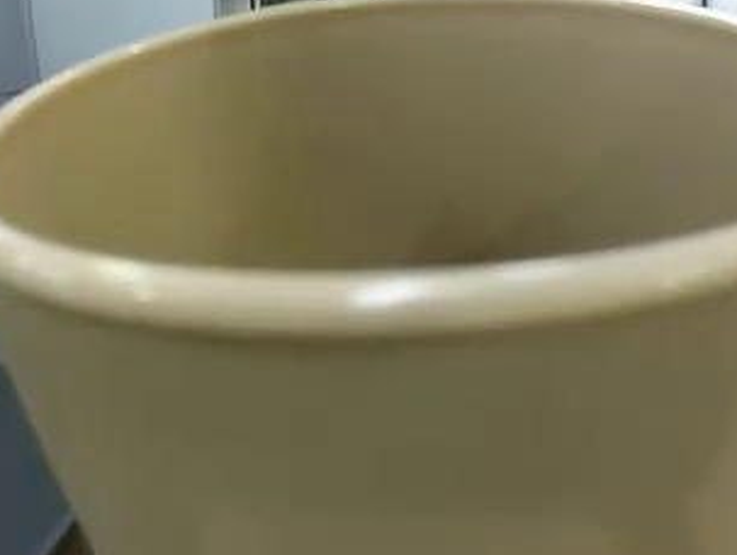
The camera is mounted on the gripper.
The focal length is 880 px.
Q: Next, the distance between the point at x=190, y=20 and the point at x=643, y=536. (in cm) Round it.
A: 407 centimetres
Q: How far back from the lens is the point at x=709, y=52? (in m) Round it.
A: 0.09 metres
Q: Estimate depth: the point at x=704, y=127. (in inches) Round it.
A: 4 inches
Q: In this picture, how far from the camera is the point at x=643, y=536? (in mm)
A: 58 millimetres
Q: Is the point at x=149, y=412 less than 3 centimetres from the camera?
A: no
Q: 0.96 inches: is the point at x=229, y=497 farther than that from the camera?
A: yes
